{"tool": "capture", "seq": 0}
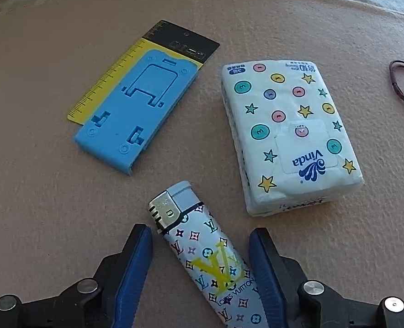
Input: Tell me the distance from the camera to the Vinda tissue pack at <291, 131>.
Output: 128 millimeters
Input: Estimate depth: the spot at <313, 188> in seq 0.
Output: 119 millimeters
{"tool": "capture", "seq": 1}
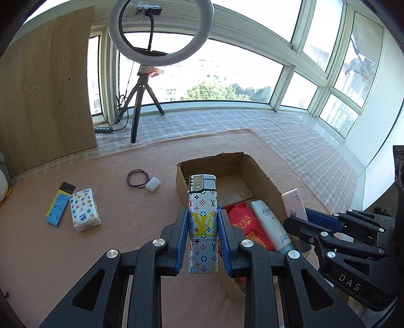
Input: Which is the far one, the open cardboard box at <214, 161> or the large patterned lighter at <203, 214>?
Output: the open cardboard box
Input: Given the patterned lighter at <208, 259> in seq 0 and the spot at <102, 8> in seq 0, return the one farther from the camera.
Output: the spot at <102, 8> in seq 0
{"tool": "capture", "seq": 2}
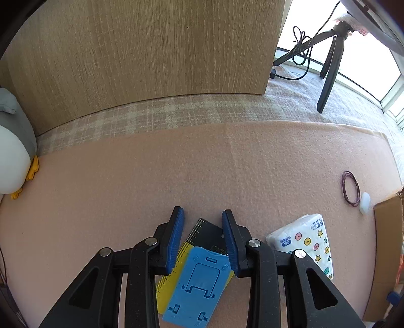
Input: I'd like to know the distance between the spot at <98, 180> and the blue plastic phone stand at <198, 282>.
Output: 137 millimeters
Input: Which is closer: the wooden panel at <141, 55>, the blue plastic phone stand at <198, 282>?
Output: the blue plastic phone stand
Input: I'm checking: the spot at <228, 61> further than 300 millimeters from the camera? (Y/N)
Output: N
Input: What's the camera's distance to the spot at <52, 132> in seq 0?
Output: 159 millimeters
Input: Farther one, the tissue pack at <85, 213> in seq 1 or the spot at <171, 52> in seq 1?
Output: the spot at <171, 52> in seq 1
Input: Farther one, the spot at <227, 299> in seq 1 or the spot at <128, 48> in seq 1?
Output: the spot at <128, 48> in seq 1
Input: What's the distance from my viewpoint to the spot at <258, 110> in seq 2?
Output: 186 millimeters
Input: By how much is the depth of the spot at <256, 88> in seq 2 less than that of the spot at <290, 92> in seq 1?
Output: 786 millimeters
